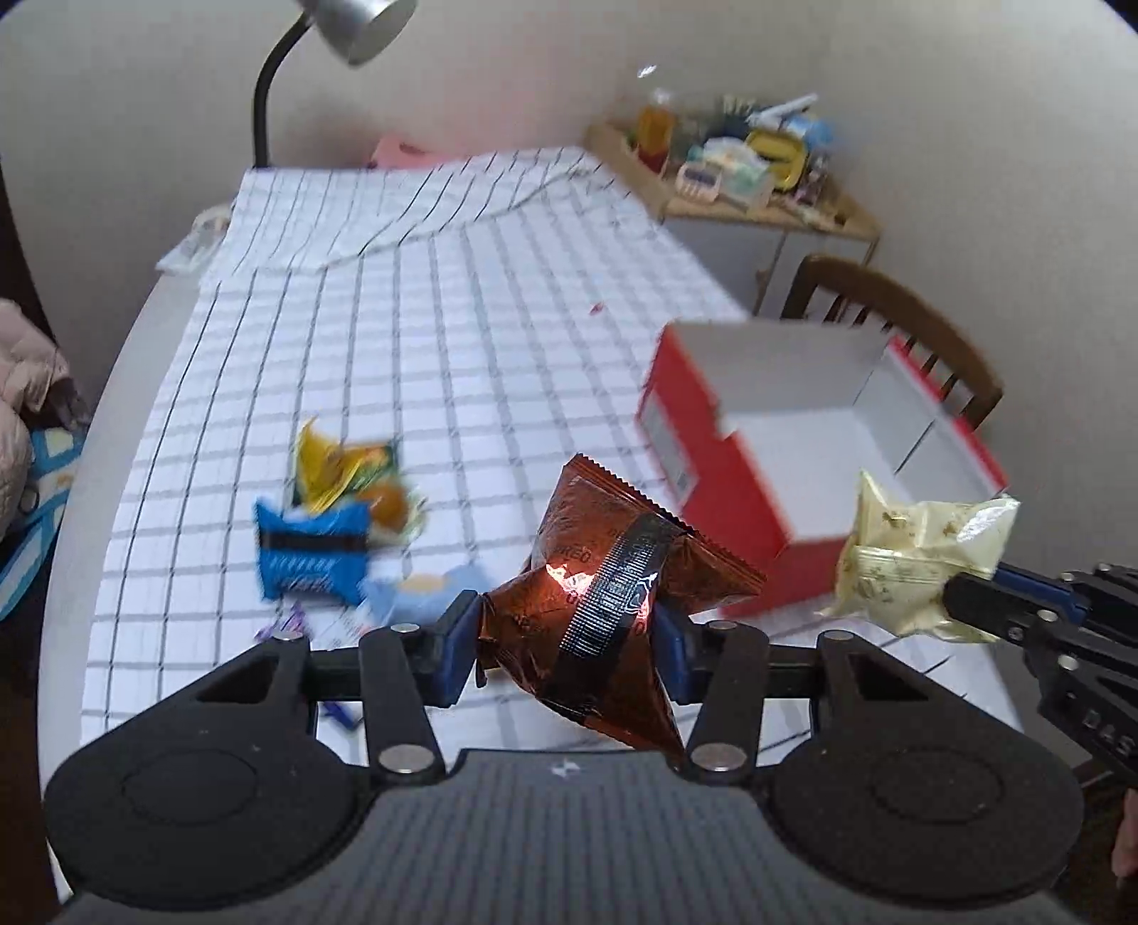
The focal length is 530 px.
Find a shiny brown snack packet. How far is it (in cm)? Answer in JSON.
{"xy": [567, 627], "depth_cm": 13.4}
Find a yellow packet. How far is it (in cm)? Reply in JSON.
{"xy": [898, 560], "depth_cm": 17.1}
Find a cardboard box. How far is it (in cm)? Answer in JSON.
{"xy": [760, 419], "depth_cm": 50.7}
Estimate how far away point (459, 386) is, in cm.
48.2
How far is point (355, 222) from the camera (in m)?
0.68
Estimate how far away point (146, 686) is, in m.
0.26
